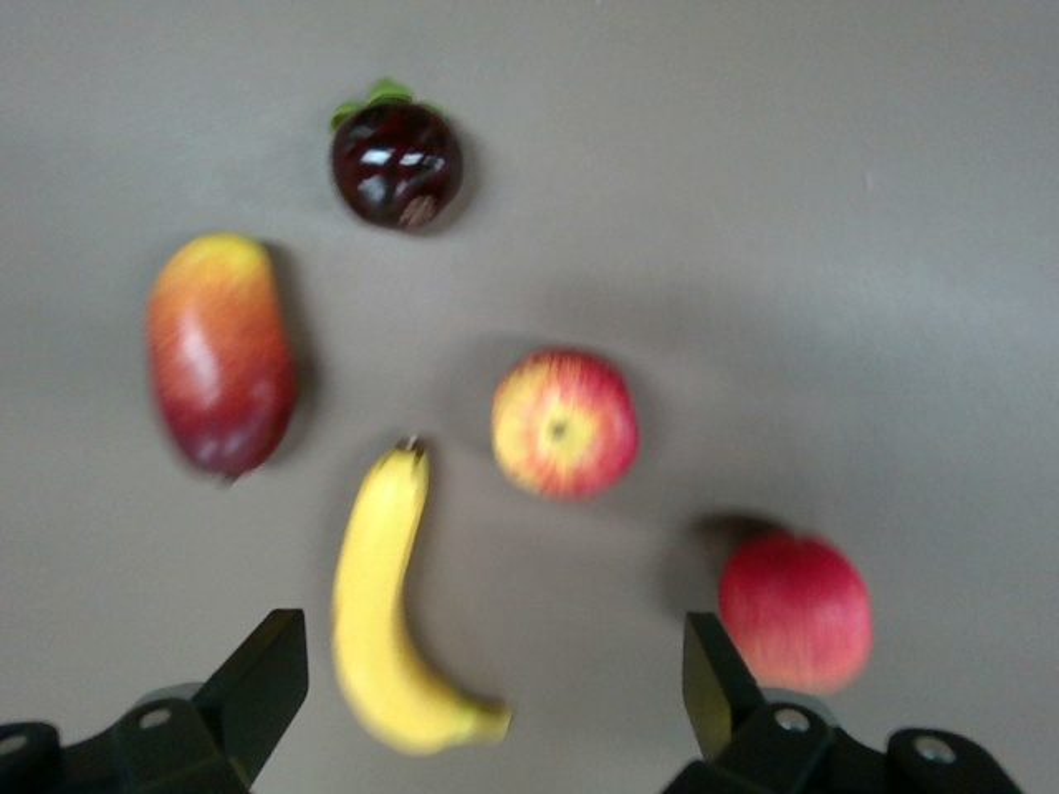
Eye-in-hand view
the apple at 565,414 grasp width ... 7 centimeters
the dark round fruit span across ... 6 centimeters
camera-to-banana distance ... 36 centimeters
